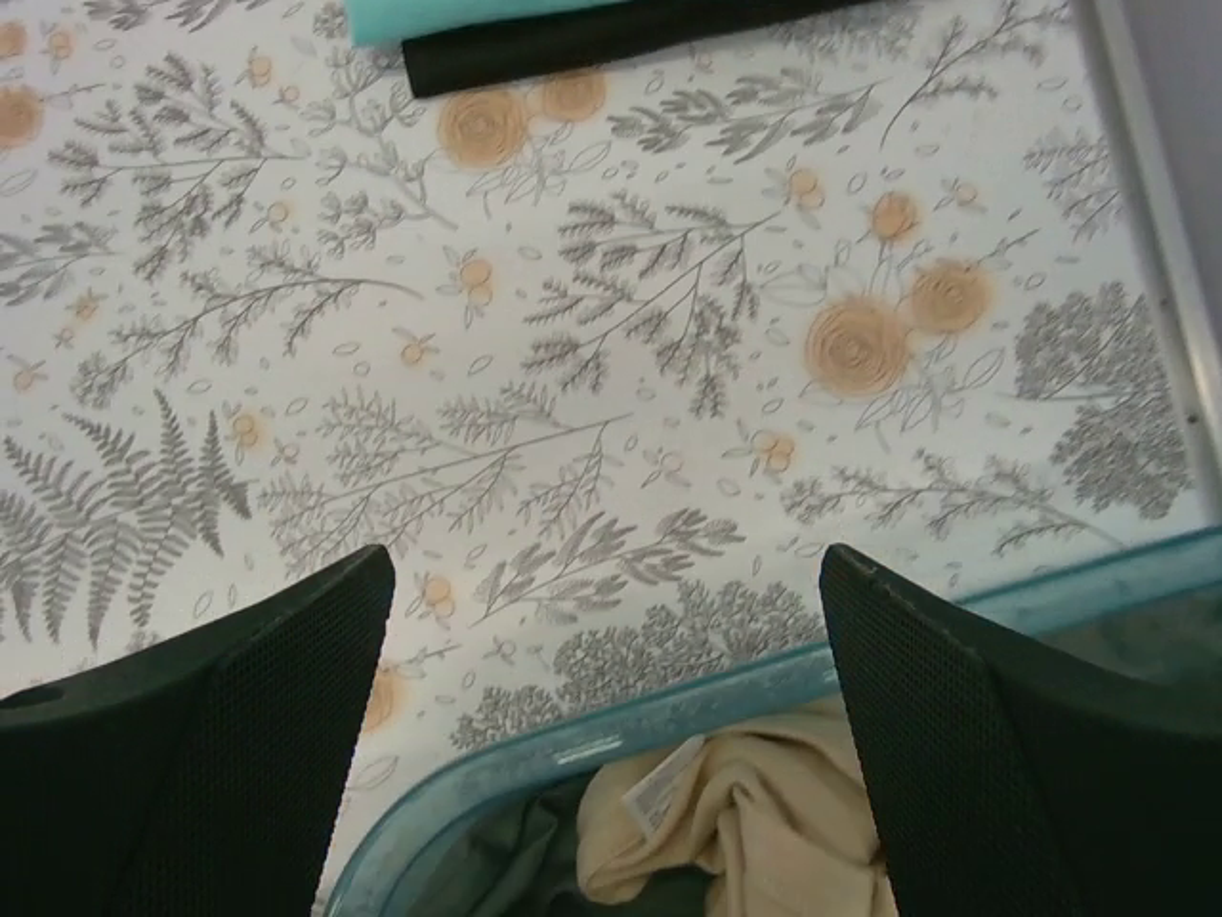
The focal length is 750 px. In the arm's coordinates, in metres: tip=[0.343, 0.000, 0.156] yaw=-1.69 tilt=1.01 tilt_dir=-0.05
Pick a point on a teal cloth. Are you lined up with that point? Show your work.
Teal cloth: at (510, 868)
Spot straight below the gripper: (649, 565)
Gap right in the image ≈ -0.041 m
Gap up in the image ≈ -0.097 m
Image right, in the arm's axes = (cos(yaw), sin(yaw)) = (cos(-1.69), sin(-1.69)) = (-0.119, -0.993)
Image up, in the arm's axes = (-sin(yaw), cos(yaw)) = (0.993, -0.119)
Move = gap right × image right + gap up × image up = -0.041 × (-0.119, -0.993) + (-0.097) × (0.993, -0.119) = (-0.091, 0.052) m
Goal = tip + move = (0.343, 0.000) + (-0.091, 0.052) = (0.252, 0.052) m
Length of the move = √((-0.091)² + 0.052²) = 0.105 m
Lined up (within 0.02 m)? 0.105 ≥ 0.02, so no
